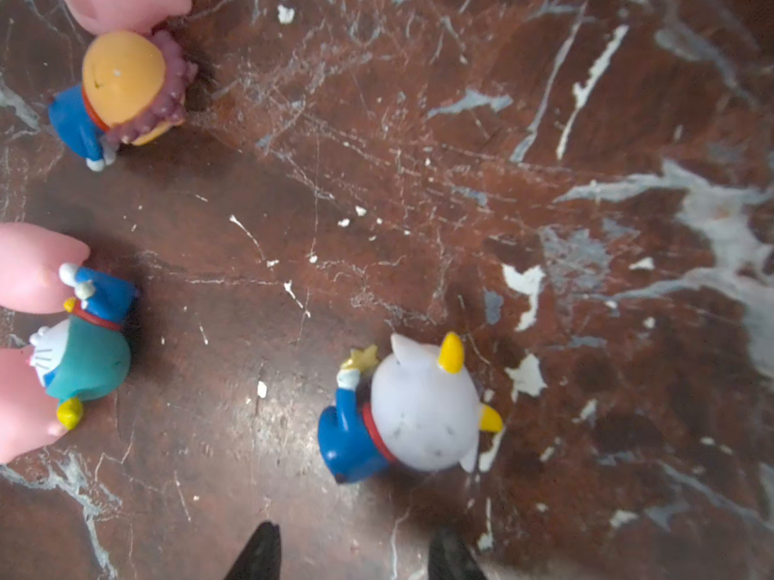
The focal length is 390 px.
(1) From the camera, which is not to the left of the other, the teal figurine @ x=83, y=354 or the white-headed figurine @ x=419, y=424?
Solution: the white-headed figurine
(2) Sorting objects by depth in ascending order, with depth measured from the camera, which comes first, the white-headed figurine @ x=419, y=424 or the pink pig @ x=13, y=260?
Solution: the white-headed figurine
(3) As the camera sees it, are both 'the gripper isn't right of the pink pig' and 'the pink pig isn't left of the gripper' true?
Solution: no
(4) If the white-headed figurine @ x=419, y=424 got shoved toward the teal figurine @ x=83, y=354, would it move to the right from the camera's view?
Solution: no
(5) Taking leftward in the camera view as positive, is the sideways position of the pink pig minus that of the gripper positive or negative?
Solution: positive
